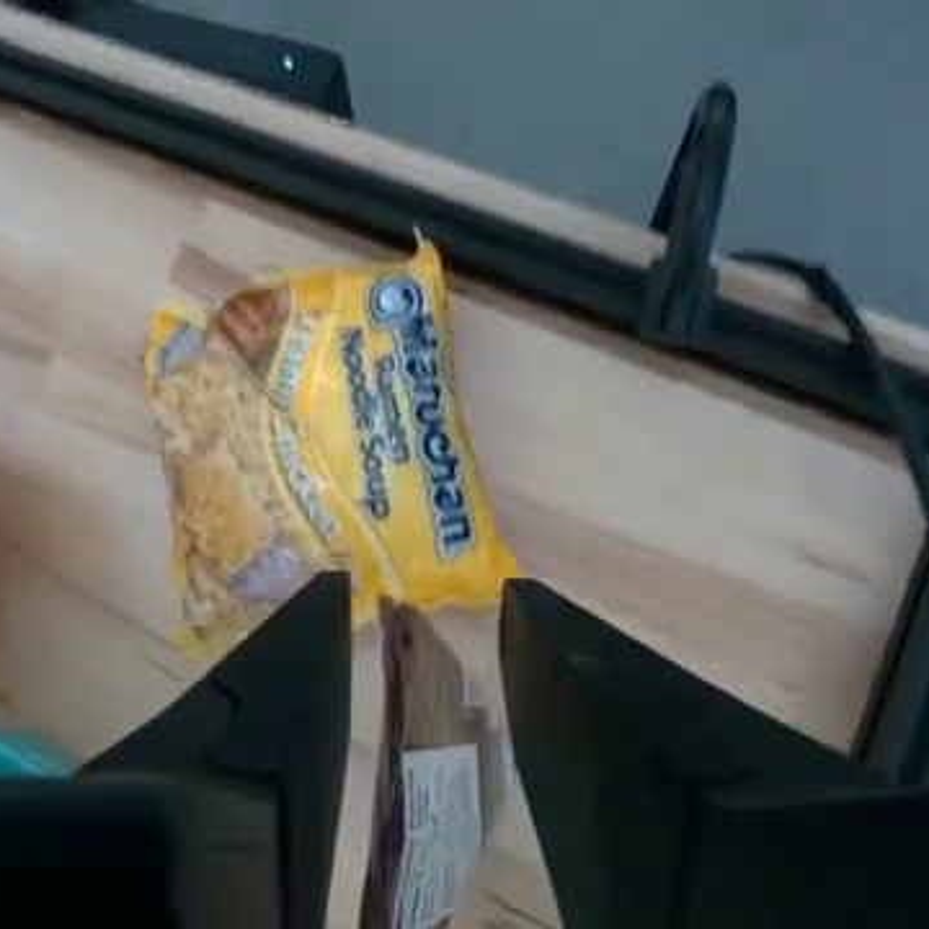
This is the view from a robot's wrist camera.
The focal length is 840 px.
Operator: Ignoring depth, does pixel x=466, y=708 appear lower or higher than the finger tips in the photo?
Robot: Pixel x=466, y=708 is lower in the photo.
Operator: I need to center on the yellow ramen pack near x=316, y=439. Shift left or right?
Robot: It's left for the yellow ramen pack near x=316, y=439.
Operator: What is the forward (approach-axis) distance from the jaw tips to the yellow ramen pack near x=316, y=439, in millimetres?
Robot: The yellow ramen pack near x=316, y=439: 167 millimetres.
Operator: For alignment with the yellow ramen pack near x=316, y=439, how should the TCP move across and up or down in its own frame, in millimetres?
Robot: Go 23 millimetres left and 33 millimetres down.
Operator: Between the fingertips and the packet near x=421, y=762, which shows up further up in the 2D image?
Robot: The fingertips are further up in the 2D image.
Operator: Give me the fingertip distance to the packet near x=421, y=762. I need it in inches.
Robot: My estimate: 4.0 inches.
